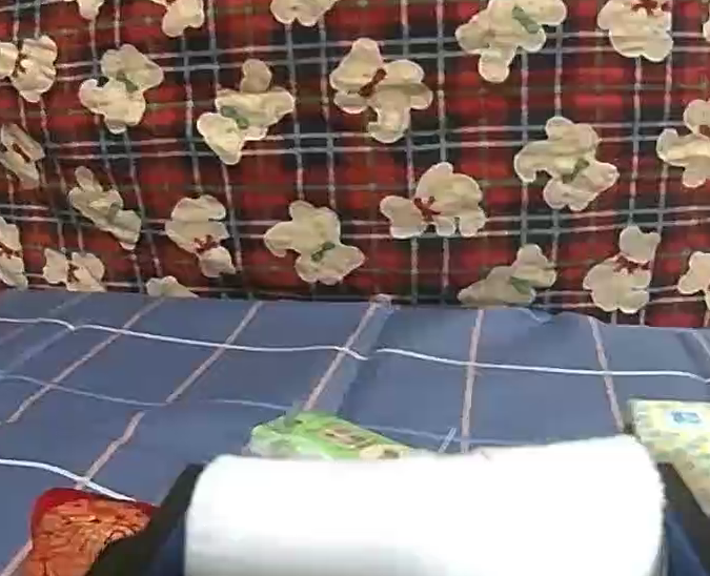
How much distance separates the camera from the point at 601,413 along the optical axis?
1.164 feet

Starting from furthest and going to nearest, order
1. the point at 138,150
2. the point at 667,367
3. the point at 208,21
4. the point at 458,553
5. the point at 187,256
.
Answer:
the point at 187,256 > the point at 138,150 > the point at 208,21 > the point at 667,367 > the point at 458,553

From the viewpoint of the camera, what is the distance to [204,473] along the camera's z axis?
0.330 feet

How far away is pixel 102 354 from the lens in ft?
1.43

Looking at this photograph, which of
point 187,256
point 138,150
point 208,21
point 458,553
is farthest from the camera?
point 187,256

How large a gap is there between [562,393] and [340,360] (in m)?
0.15

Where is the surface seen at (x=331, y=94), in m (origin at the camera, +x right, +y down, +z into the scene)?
(-0.019, -0.141, 0.455)

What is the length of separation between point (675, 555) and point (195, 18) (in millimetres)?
468

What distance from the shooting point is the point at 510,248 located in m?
0.48

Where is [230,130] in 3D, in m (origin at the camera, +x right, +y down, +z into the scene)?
(-0.096, -0.120, 0.477)

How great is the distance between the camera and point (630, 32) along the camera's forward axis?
40.4cm

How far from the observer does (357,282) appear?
0.51 metres

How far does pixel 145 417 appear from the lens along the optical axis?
350mm

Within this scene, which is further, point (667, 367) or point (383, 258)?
point (383, 258)

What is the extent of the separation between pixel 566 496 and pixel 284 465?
0.04 meters

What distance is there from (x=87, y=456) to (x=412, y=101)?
31.8cm

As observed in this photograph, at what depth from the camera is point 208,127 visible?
479 millimetres

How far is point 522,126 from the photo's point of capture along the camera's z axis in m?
0.44

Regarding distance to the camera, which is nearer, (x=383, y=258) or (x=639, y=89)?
(x=639, y=89)

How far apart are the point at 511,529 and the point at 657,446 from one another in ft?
0.55

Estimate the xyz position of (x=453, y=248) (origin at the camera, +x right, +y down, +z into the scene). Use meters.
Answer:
(0.075, -0.030, 0.488)

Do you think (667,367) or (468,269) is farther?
(468,269)

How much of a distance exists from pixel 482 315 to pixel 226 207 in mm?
219
